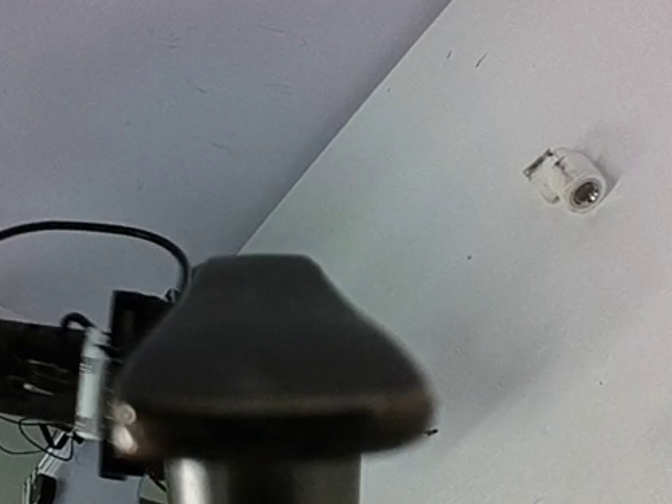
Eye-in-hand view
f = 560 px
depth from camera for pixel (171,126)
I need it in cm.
Depth: 68.7 cm.

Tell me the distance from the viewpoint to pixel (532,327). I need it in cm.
39.5 cm or so.

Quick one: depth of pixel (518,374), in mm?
Roughly 383 mm from the viewpoint.

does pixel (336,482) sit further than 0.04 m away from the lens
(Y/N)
Y

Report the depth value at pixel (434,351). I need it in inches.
I'd say 17.7 in.

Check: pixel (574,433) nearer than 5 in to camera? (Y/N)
N

